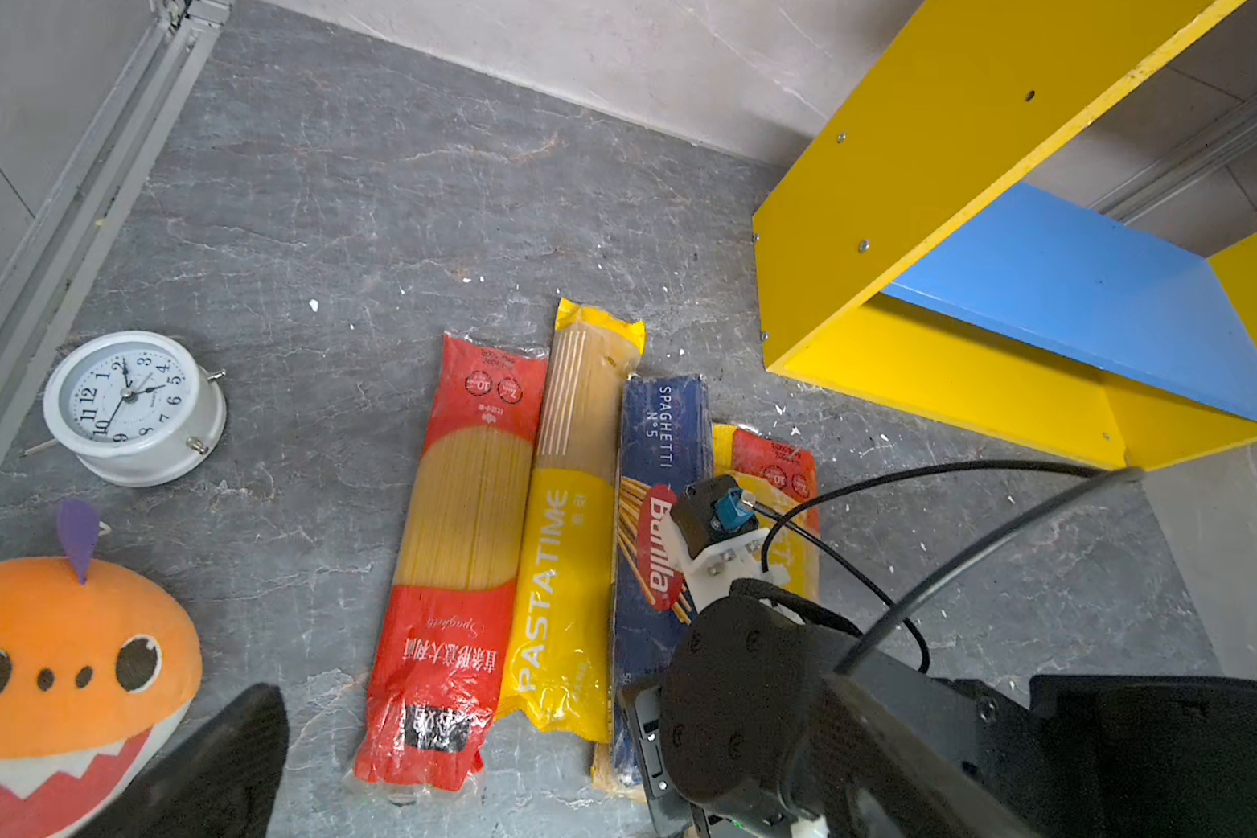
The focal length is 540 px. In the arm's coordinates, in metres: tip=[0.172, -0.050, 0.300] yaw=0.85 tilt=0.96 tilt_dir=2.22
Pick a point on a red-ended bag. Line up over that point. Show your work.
Red-ended bag: pixel (436, 676)
Spot straight below the gripper: (427, 709)
Gap right in the picture ~ 0.003 m
Gap up in the picture ~ 0.016 m
Picture right, in the arm's axes = (cos(yaw), sin(yaw)) = (cos(0.85), sin(0.85)) = (0.660, 0.751)
Picture up, in the arm's axes = (-sin(yaw), cos(yaw)) = (-0.751, 0.660)
Move = gap right * picture right + gap up * picture up = 0.003 * (0.660, 0.751) + 0.016 * (-0.751, 0.660) = (-0.010, 0.013) m
Target = tip + move = (0.172, -0.050) + (-0.010, 0.013) = (0.162, -0.037) m
Length of the move = sqrt((-0.010)**2 + 0.013**2) = 0.016 m
Lined up to begin with (within 0.02 m)? 0.016 < 0.02, so yes
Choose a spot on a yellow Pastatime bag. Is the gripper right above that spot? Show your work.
Yellow Pastatime bag: pixel (560, 636)
Spot straight below the gripper: (427, 709)
Gap right in the picture ~ 0.084 m
Gap up in the picture ~ 0.039 m
Picture right, in the arm's axes = (cos(yaw), sin(yaw)) = (cos(0.85), sin(0.85)) = (0.660, 0.751)
Picture up, in the arm's axes = (-sin(yaw), cos(yaw)) = (-0.751, 0.660)
Move = gap right * picture right + gap up * picture up = 0.084 * (0.660, 0.751) + 0.039 * (-0.751, 0.660) = (0.026, 0.089) m
Target = tip + move = (0.172, -0.050) + (0.026, 0.089) = (0.198, 0.039) m
Length of the move = sqrt(0.026**2 + 0.089**2) = 0.093 m
Lined up (within 0.02 m)? 0.093 >= 0.02, so no
